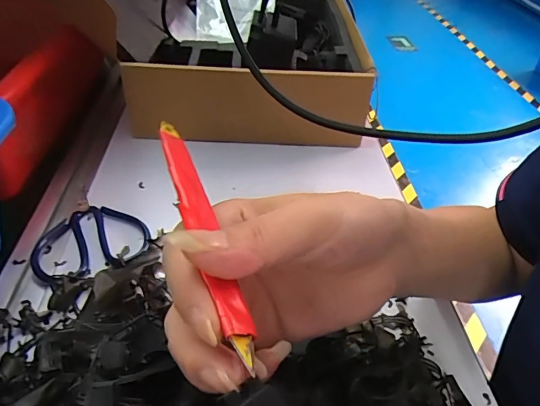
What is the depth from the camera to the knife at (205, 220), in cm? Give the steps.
Edges: (162, 120), (254, 373)
Actual size parallel to the image plane ≈ 10.1 cm
Apparent size = √((254 - 162)² + (373 - 120)²) = 269 px
Focal length ≈ 440 px
Distance from the camera = focal length · actual size / apparent size = 440 · 10.1 / 269 = 16.5 cm
